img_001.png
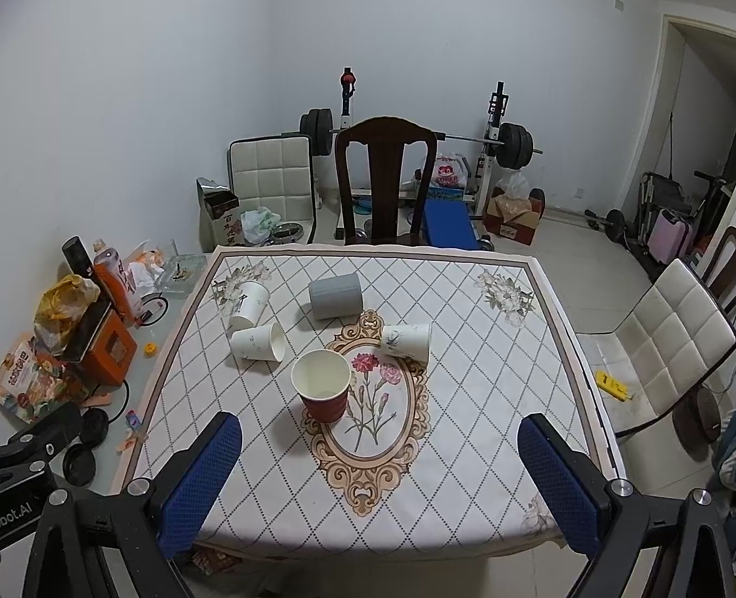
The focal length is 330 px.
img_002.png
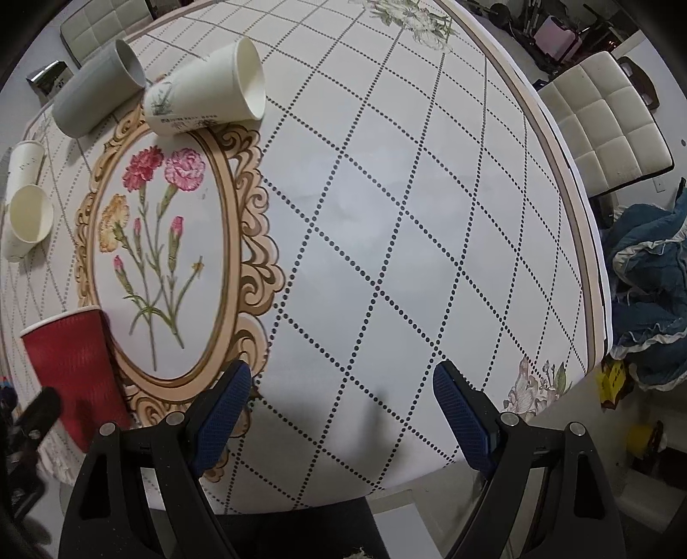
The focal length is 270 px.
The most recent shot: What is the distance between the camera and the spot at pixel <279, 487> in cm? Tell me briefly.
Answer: 15.8 centimeters from the camera.
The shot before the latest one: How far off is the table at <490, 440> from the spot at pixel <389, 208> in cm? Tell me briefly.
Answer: I get 109.3 centimeters.
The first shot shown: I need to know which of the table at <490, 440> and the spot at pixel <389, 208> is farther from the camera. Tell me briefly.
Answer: The spot at pixel <389, 208> is further away.
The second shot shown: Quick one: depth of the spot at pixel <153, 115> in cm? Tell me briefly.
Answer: Roughly 13.2 centimeters.
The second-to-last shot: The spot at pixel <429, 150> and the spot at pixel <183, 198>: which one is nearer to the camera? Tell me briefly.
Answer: The spot at pixel <183, 198> is nearer the lens.
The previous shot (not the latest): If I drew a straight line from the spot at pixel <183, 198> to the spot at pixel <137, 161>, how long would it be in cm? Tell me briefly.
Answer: About 31.2 centimeters apart.
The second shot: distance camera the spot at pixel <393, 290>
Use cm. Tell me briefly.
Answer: It's 17.9 centimeters away.
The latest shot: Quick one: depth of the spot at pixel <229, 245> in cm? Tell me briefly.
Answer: 17.2 centimeters from the camera.
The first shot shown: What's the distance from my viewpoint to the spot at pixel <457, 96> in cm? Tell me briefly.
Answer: It's 192.0 centimeters away.
